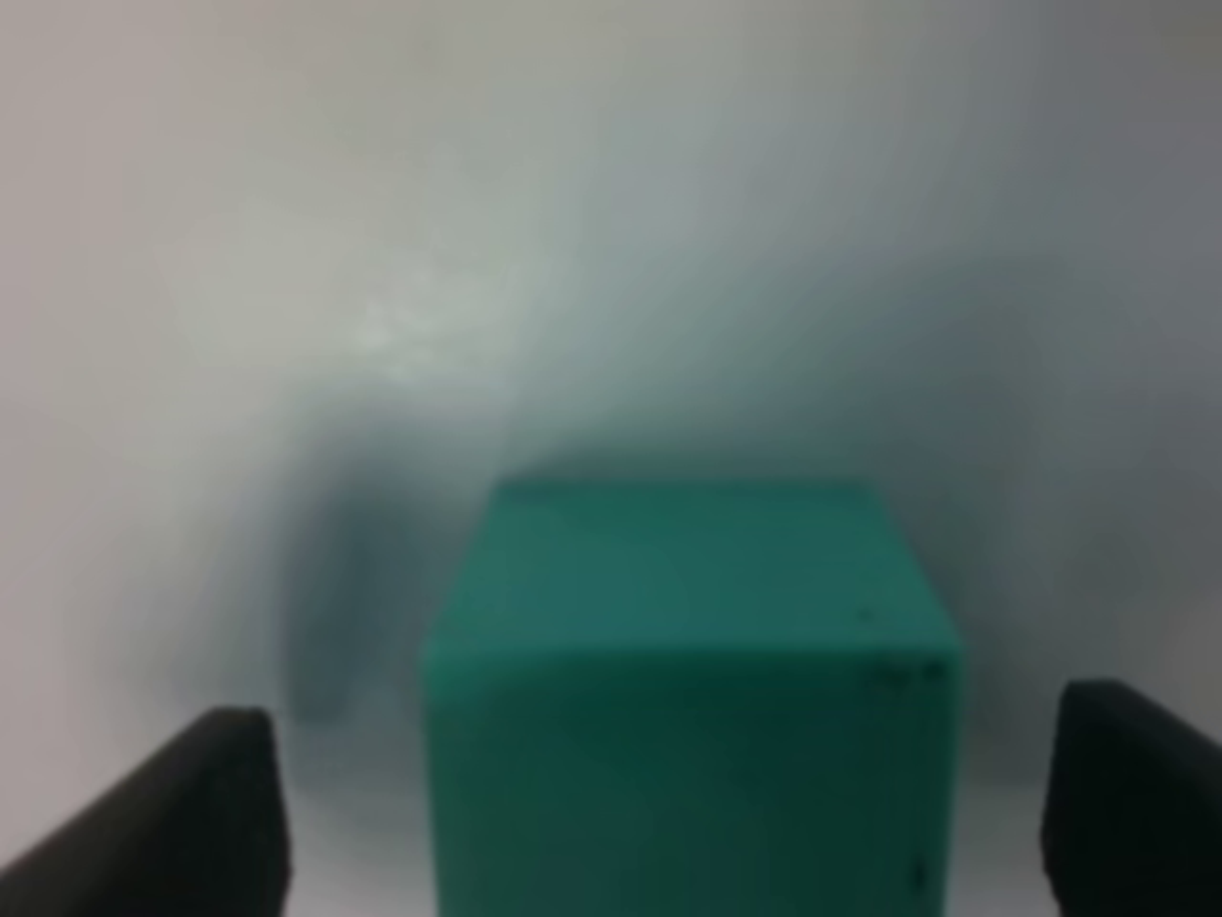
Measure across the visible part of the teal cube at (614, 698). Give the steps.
Physical span ≈ 4.0 cm
Endpoints: (426, 698), (957, 698)
Apparent span = 957 - 426 = 531 px
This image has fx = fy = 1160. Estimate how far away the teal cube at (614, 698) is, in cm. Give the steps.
Depth = focal length · physical span / apparent span = 1160 · 4.0 / 531 = 8.7 cm
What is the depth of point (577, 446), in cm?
12.1
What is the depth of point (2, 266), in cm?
11.7
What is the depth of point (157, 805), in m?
0.095
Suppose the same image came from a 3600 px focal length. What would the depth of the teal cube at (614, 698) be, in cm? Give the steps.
Depth = focal length · physical span / apparent span = 3600 · 4.0 / 531 = 27.1 cm
